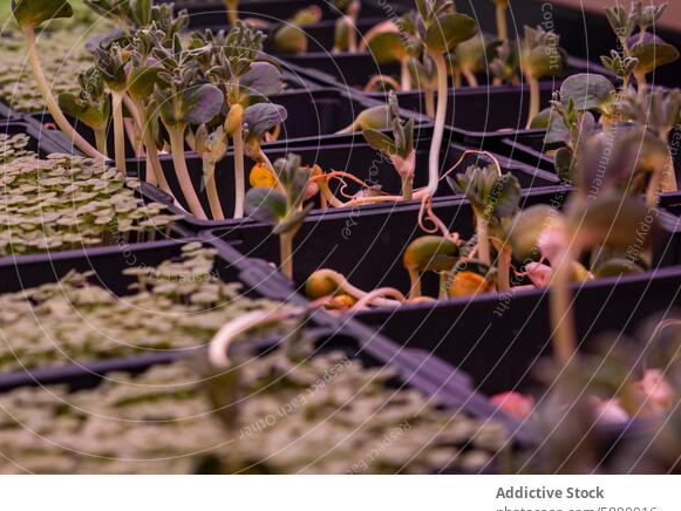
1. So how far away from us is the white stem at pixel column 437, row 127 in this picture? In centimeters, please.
66.7 centimeters.
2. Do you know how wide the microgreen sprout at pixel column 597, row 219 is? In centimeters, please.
Looks like 2.1 centimeters.
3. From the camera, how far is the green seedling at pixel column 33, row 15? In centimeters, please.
Estimated at 64.2 centimeters.
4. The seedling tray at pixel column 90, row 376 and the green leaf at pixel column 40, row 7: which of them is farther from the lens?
the green leaf
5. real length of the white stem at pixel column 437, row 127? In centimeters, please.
Roughly 5.0 centimeters at its longest.
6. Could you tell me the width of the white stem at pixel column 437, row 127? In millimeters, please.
I'd say 4 millimeters.
